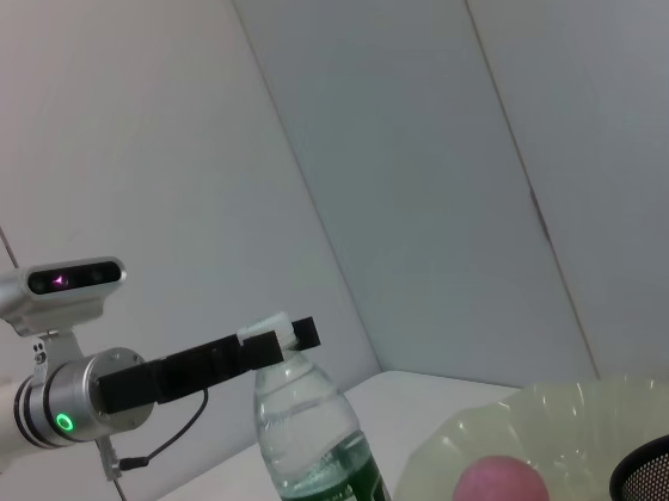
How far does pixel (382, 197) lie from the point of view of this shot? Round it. Somewhere near 84cm.
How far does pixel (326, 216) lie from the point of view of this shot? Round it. Somewhere near 97cm.
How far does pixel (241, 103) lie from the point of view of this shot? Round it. Somewhere near 95cm.
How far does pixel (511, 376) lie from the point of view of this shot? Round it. Somewhere near 77cm.
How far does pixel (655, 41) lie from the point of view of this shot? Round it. Somewhere near 49cm.
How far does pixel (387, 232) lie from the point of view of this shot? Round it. Somewhere near 86cm.
